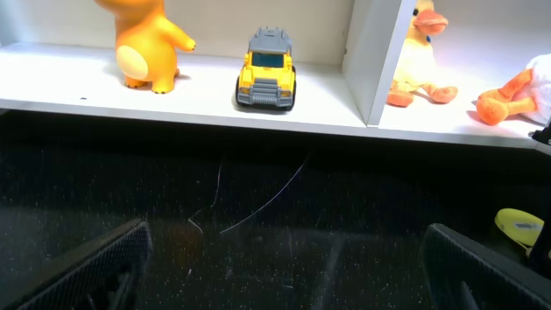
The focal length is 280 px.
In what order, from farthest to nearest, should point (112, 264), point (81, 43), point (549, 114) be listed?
point (81, 43)
point (549, 114)
point (112, 264)

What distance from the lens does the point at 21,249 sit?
25.1 centimetres

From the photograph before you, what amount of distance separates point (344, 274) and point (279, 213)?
0.301ft

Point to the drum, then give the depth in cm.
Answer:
(520, 226), 31.2 cm

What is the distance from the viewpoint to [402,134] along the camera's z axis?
299 mm

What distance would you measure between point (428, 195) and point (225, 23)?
14.48 inches

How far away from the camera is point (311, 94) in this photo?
1.156 ft

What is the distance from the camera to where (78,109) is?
0.293 m

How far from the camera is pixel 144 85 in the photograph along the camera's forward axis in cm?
33.8

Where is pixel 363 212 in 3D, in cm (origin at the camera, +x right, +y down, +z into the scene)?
(9.9, 6.5, 32.2)

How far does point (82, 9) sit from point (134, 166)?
10.56 inches

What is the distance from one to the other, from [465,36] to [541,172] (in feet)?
0.744

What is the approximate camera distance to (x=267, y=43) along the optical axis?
0.935 ft

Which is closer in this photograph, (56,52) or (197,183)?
(197,183)

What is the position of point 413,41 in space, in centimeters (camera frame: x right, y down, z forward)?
(16.2, -13.3, 33.3)

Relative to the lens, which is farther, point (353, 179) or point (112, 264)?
point (353, 179)

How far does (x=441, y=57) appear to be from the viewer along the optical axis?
1.283 feet

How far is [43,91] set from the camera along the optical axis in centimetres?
31.1
